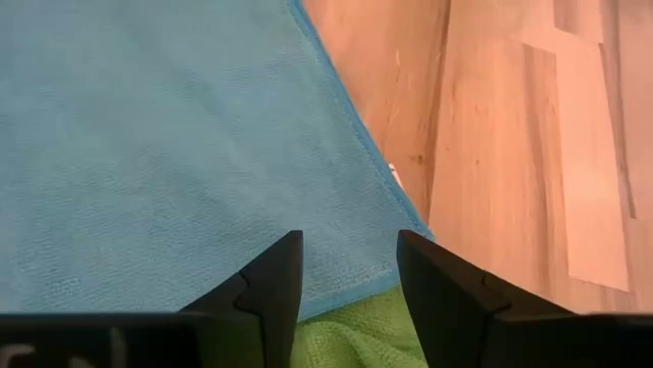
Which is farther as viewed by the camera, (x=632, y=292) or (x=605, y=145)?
(x=605, y=145)

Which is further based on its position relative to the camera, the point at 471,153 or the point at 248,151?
the point at 471,153

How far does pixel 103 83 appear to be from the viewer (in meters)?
0.187

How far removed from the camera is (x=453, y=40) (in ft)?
0.813

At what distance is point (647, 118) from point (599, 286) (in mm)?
154

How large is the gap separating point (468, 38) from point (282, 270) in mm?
252

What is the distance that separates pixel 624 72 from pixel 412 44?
188 mm

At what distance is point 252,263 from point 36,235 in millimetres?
142

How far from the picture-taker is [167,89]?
0.632ft

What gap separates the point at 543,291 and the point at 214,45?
0.821 feet

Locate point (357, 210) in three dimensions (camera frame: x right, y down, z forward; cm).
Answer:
(1.9, 1.4, 18.7)

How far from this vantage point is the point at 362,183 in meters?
0.192

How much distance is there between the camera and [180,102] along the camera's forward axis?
19.1 centimetres

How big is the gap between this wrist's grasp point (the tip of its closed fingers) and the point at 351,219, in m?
0.076

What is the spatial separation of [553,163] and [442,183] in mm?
88

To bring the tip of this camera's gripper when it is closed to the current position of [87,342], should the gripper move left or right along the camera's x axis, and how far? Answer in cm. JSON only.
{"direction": "left", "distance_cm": 3.5}

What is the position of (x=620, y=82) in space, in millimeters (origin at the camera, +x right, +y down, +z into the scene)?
(241, -84, 265)

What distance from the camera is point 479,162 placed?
0.214 metres

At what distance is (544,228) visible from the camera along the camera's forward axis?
20.6 centimetres

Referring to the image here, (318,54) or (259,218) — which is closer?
(259,218)

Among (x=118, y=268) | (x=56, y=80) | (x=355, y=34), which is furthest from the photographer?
(x=355, y=34)

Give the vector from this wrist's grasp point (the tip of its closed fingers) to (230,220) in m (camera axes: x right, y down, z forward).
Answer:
(-0.060, -0.001, 0.062)

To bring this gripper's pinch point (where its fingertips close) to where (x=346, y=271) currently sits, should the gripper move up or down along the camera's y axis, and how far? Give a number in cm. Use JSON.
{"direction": "down", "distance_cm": 2.5}

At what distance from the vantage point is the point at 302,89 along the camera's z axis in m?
0.209

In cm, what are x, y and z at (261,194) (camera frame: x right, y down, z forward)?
(-3.4, 0.5, 17.9)

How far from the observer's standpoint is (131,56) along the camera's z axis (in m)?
0.196

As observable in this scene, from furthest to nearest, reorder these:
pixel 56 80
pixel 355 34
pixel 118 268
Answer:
pixel 355 34, pixel 56 80, pixel 118 268
